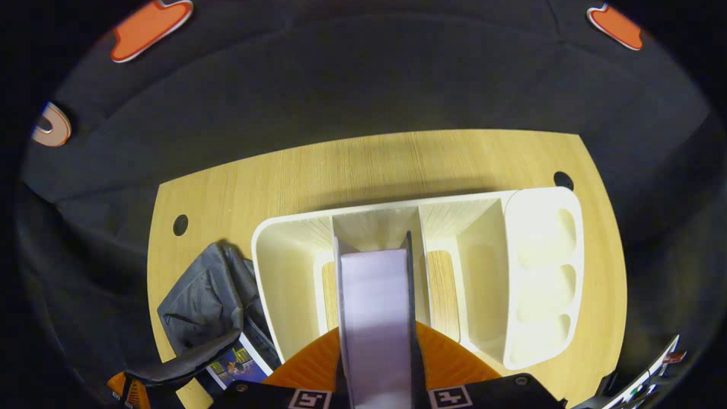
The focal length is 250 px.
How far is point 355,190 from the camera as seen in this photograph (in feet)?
1.424

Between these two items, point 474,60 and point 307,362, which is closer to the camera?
point 307,362

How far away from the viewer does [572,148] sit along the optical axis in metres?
0.407

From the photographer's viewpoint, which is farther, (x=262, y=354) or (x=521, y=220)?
(x=262, y=354)

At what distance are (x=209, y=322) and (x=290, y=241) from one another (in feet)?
0.782

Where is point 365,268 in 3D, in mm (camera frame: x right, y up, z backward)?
(1, -36, -117)

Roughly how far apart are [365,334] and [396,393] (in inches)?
1.68

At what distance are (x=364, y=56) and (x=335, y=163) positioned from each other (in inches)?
9.93

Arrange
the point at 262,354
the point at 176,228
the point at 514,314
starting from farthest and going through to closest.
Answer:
the point at 176,228 → the point at 262,354 → the point at 514,314

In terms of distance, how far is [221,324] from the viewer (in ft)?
0.965

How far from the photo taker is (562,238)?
0.195 m

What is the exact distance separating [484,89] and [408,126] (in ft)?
0.566

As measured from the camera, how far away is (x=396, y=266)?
0.115 meters

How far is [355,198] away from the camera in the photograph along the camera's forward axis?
428 millimetres

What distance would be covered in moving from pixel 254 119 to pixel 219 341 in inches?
14.80

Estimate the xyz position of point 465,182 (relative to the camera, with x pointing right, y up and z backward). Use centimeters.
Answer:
(18.3, 4.8, -41.4)

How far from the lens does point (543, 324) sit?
0.183 metres

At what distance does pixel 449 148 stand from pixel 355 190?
0.205 m

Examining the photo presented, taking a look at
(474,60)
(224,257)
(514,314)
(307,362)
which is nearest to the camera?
(307,362)

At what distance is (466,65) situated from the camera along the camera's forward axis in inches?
9.99

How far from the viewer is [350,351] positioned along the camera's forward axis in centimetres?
10.2

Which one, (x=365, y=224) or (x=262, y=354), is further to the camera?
(x=262, y=354)

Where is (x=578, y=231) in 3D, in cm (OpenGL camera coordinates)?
(23.3, -2.6, -18.6)
